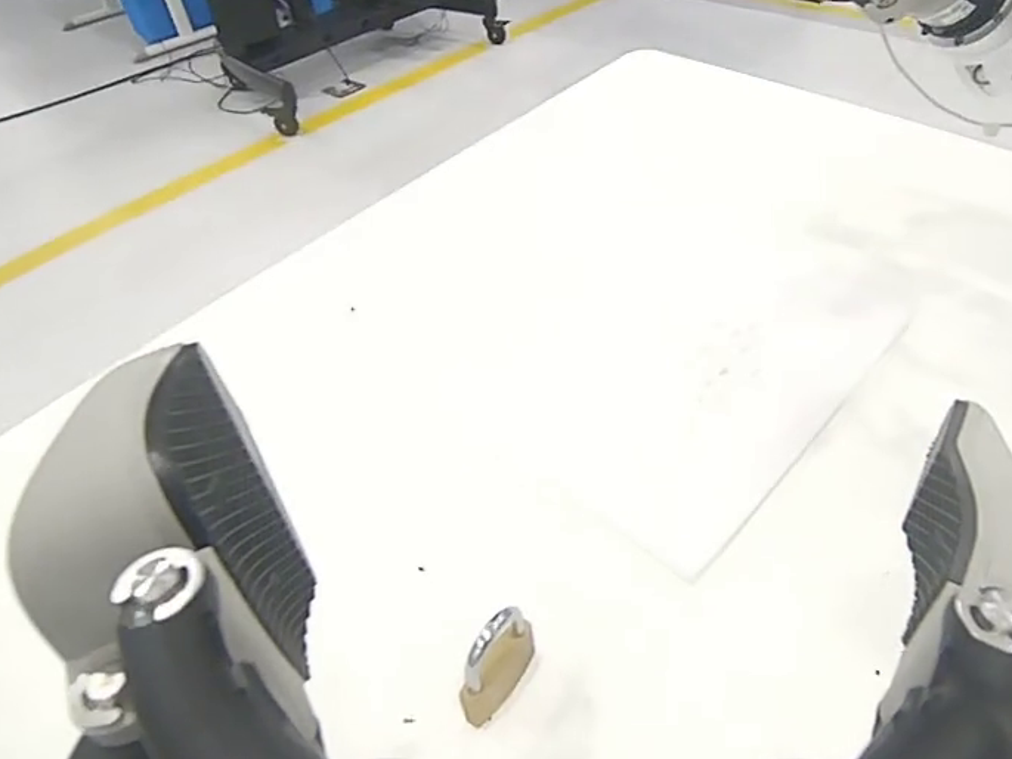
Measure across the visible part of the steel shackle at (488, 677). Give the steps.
Actual size ≈ 5.0 cm
Opposite edges: (465, 716), (525, 616)
Size in pixels = √((525 - 465)² + (716 - 616)²) = 117 px
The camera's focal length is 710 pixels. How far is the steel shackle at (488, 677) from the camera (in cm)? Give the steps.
Distance = focal length × actual size / size in pixels = 710 × 5.0 / 117 = 30.3 cm
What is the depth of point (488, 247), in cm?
59.2
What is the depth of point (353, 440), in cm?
44.4
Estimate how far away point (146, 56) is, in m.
2.760
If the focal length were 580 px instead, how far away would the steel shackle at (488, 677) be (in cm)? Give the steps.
Distance = focal length × actual size / size in pixels = 580 × 5.0 / 117 = 24.8 cm
